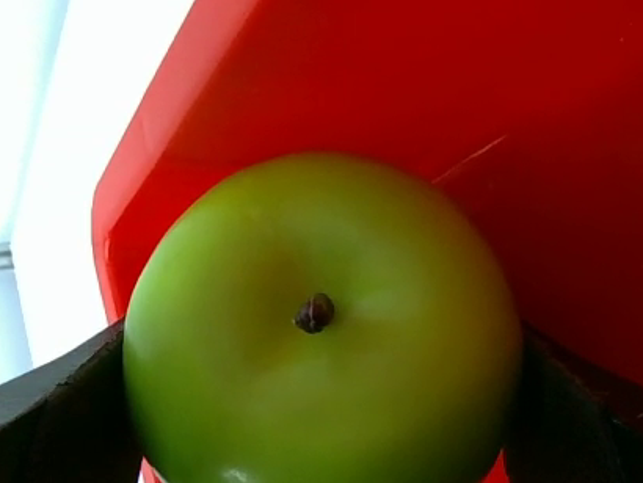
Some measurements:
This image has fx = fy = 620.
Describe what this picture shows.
A shiny green apple with a short dark stem is seen close up between dark gripper fingers, with a glossy red surface behind it and a bright white area to the left.
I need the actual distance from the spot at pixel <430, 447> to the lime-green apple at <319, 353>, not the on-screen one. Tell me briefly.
Looks like 21 mm.
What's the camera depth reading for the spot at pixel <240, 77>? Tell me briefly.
107 mm from the camera.
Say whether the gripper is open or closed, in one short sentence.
The gripper's fingers are apart, with one on either side of the round object between them.
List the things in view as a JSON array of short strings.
["green apple", "glossy red object", "dark gripper fingers"]
